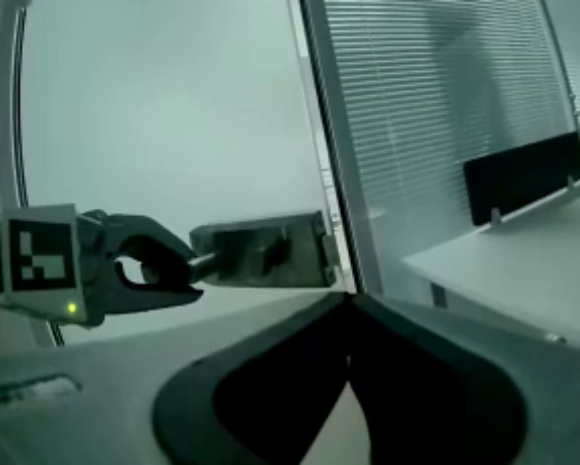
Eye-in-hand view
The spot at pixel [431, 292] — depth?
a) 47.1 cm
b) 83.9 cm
b) 83.9 cm
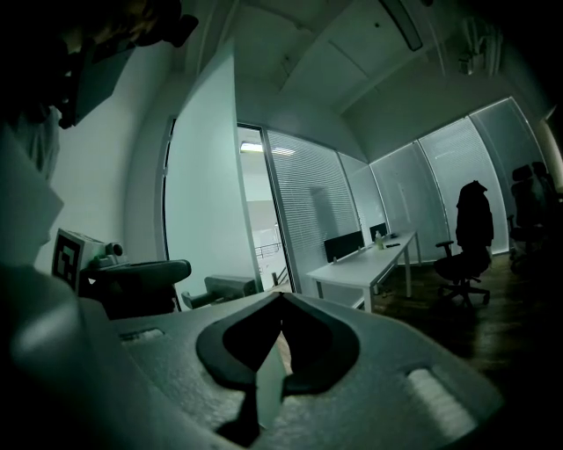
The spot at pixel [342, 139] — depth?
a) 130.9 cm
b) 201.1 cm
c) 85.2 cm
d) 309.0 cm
b) 201.1 cm
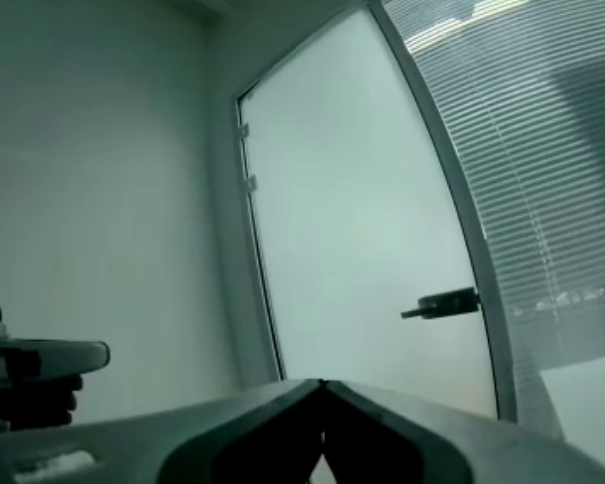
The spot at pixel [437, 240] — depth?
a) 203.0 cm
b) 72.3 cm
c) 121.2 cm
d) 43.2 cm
b) 72.3 cm
